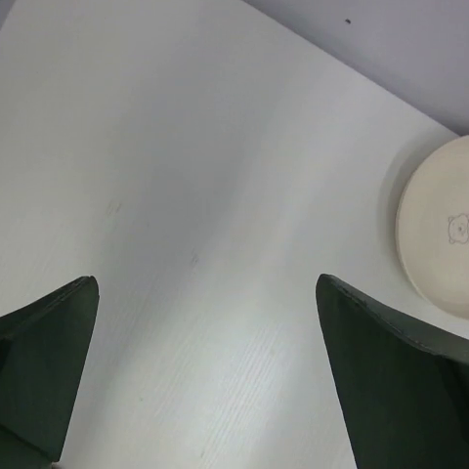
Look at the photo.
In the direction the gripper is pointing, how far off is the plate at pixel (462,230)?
Approx. 19 centimetres

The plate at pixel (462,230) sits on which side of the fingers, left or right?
Right

